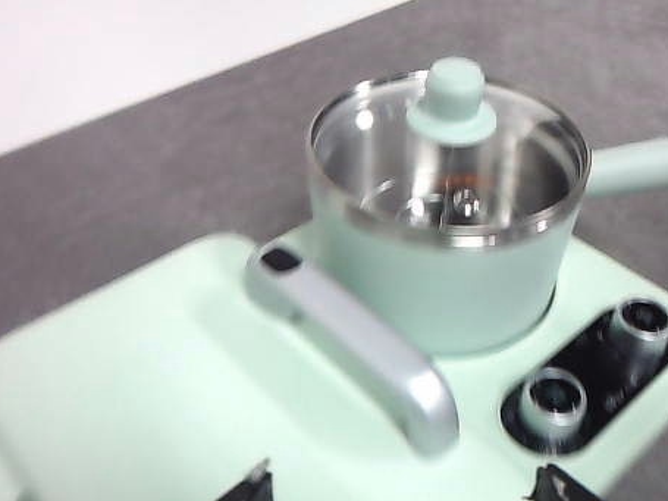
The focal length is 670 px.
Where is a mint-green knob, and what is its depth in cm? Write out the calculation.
Pixel: (451, 113)
Endpoints: (440, 142), (478, 66)
Size in the image = √((478 − 440)² + (142 − 66)²) = 85 px
Real size ≈ 4.4 cm
Depth = focal length × real size ÷ size in the image = 670 × 4.4 ÷ 85 = 34.7 cm
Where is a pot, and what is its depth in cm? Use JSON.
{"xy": [474, 240], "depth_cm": 32.3}
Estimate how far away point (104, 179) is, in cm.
58.3
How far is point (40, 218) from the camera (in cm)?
54.7
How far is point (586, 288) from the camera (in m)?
0.428
